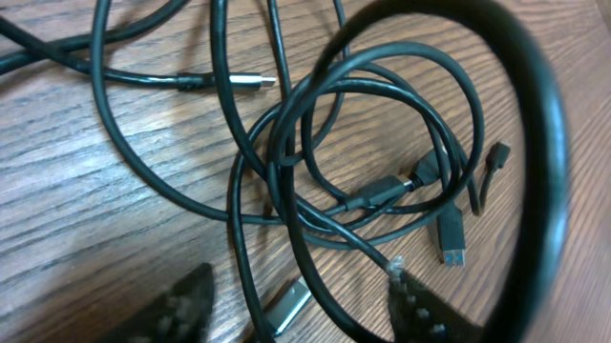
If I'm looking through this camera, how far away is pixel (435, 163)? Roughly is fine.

182 millimetres

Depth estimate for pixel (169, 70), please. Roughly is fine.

135 millimetres

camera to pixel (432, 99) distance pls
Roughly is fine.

223 millimetres

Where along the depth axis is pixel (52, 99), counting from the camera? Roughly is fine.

113 millimetres

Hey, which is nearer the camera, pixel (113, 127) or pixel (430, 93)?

pixel (113, 127)

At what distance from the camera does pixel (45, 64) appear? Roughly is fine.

114 millimetres

